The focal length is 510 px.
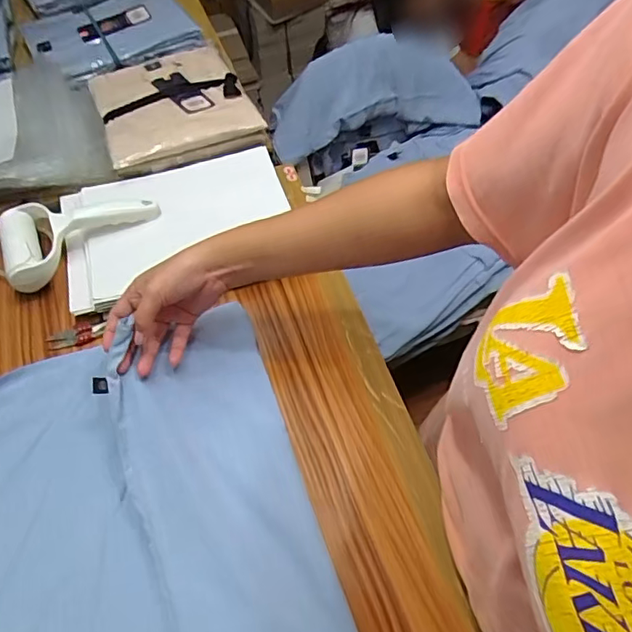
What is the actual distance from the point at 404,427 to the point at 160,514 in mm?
253

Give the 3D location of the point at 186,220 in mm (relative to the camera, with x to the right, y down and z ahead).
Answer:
(-172, -125, 674)

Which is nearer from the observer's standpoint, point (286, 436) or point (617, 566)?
point (617, 566)

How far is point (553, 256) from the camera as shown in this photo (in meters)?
0.264

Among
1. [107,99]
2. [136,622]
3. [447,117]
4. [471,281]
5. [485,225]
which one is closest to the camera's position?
[485,225]

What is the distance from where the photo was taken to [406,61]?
46.37 inches

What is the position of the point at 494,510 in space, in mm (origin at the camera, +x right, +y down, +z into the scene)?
(118, 129, 340)

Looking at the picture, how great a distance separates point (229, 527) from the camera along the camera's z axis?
457mm

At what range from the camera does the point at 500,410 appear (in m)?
0.255

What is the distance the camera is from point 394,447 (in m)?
0.512

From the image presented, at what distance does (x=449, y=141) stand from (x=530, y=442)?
1.114 meters

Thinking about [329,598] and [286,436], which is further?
[286,436]

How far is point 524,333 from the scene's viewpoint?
0.818 ft

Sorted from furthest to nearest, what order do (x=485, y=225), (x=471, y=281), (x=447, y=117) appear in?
1. (x=447, y=117)
2. (x=471, y=281)
3. (x=485, y=225)

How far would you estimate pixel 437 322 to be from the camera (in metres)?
1.075

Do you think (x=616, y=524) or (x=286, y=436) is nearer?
(x=616, y=524)

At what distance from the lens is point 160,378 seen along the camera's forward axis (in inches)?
19.85

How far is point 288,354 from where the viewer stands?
1.896 ft

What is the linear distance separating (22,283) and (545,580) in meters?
0.580

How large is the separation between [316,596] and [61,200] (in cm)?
58.8

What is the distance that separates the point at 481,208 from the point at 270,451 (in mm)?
294

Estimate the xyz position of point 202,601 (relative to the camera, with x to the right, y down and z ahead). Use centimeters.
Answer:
(-9.6, 24.2, 41.5)

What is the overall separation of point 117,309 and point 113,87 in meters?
0.462
